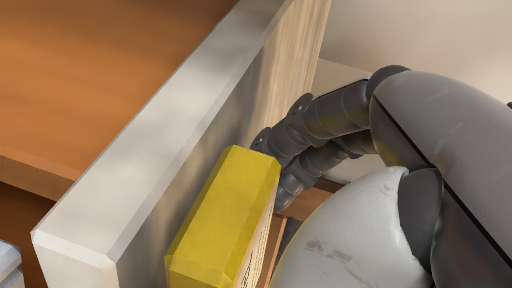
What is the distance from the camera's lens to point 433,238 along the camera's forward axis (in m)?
0.070

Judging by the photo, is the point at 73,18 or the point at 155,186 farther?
the point at 73,18

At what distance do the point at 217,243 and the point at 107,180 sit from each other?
1.40 inches

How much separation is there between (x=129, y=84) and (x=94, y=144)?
0.098 feet

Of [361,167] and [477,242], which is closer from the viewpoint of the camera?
[477,242]

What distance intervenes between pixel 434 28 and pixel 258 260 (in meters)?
0.288

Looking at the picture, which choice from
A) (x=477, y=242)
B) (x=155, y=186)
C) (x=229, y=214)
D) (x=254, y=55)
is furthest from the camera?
(x=254, y=55)

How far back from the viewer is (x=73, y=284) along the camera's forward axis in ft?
0.333

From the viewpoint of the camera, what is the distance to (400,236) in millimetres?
73

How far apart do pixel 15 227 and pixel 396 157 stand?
1.436 ft

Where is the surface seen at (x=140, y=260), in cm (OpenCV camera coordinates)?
(-2.7, 2.7, 10.8)

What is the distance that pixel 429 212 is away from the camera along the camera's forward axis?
0.237ft

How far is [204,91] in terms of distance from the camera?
137 mm

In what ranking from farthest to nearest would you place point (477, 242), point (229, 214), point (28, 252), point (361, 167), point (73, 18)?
point (361, 167) → point (28, 252) → point (73, 18) → point (229, 214) → point (477, 242)

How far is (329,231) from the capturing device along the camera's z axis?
0.261 ft

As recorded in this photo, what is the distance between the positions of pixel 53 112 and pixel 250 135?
0.080 metres

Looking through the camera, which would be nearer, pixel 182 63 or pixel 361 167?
pixel 182 63

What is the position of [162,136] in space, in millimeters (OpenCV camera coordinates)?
(-24, -2, 120)

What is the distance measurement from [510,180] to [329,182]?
2.623 m

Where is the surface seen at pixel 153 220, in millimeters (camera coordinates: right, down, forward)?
(-24, 18, 108)

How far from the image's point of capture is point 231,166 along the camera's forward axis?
0.146 meters

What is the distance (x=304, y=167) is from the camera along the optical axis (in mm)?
169

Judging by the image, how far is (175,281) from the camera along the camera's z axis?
126 mm
